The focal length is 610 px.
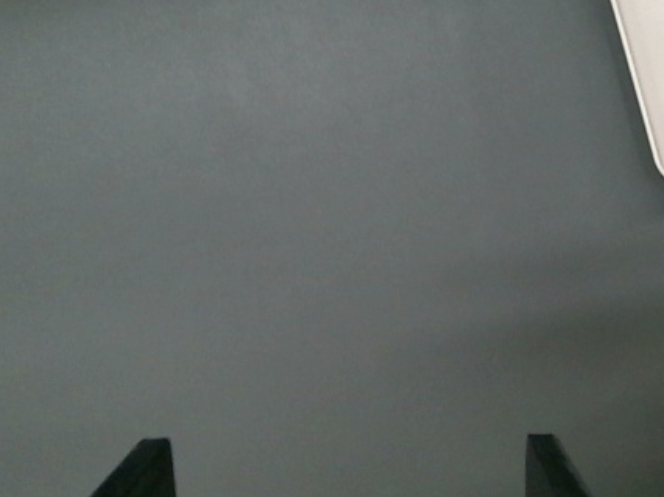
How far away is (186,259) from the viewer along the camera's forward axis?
2.037 feet

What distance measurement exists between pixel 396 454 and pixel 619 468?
0.227 metres

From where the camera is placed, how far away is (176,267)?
0.624 meters

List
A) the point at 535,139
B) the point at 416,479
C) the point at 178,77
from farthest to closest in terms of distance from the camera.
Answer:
1. the point at 416,479
2. the point at 178,77
3. the point at 535,139

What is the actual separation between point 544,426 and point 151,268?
426 millimetres

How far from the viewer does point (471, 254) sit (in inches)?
22.47

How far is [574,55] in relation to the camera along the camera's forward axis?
0.522 metres

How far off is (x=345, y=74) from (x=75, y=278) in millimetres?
345

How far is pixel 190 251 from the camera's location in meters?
0.618

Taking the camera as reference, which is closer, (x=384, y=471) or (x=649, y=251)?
(x=649, y=251)

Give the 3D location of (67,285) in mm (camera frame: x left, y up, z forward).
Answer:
(270, -38, 648)

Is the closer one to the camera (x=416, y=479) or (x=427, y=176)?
(x=427, y=176)

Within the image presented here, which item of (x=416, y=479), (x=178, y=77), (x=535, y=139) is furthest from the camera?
(x=416, y=479)

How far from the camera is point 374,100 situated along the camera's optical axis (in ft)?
1.834

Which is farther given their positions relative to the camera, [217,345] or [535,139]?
[217,345]

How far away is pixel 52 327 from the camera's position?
66.1 cm

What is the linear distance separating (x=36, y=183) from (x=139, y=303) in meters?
0.156

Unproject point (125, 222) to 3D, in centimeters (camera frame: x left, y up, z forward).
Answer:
(20.4, 2.7, 62.4)

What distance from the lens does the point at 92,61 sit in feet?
1.959

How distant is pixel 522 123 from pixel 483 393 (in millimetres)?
266

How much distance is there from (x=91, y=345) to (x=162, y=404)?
97mm

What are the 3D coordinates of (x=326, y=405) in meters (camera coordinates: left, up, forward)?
(0.004, -0.162, 0.626)

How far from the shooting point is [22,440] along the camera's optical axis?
2.279ft
